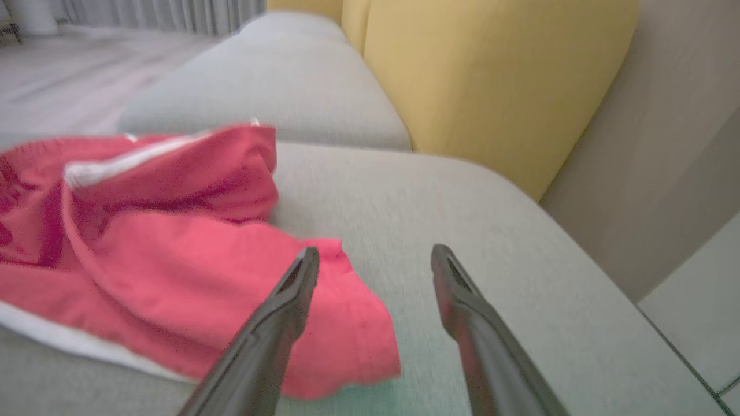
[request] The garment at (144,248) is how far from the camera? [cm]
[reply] 15 cm.
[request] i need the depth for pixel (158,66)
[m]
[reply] 1.77 m.
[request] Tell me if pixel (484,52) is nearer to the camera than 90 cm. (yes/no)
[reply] Yes.
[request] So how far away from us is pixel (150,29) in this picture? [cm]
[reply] 268 cm.
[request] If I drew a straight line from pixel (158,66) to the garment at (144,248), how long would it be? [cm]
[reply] 230 cm.
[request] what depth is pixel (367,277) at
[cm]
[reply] 21 cm.
